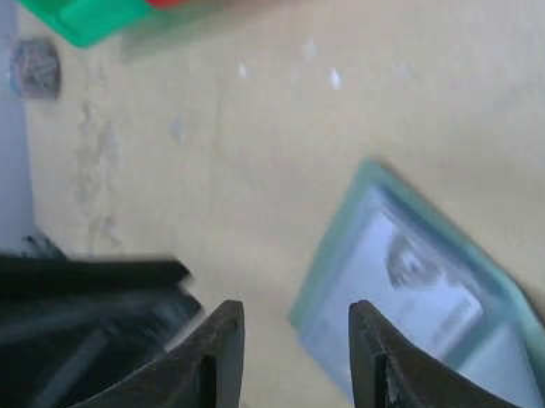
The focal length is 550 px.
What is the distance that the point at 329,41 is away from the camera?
0.828 ft

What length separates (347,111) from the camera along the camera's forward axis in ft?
0.816

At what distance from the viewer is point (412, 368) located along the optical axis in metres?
0.093

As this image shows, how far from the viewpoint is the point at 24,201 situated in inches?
26.90

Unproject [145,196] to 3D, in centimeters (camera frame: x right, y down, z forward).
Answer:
(-9.5, -0.5, 42.2)

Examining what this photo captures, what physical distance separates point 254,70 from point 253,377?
184mm

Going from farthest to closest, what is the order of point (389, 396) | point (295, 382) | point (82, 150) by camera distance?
1. point (82, 150)
2. point (295, 382)
3. point (389, 396)

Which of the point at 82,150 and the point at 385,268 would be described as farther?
the point at 82,150

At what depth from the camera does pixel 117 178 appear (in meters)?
0.458

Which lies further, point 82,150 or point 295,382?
point 82,150

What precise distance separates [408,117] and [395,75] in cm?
1.8

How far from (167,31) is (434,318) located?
254mm

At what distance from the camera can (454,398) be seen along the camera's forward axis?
7.8 cm

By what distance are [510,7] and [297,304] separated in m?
0.169

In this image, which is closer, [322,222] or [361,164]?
[361,164]

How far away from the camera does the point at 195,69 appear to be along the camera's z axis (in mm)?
342

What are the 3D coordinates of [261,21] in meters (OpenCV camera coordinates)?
(-0.005, -0.092, 0.288)

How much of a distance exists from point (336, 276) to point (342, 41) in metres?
0.103

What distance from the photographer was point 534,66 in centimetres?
18.0

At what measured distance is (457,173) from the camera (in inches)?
8.18

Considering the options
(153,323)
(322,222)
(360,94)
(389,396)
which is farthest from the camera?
(322,222)

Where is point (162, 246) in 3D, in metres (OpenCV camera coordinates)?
(-0.081, 0.032, 0.413)

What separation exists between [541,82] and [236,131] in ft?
0.576
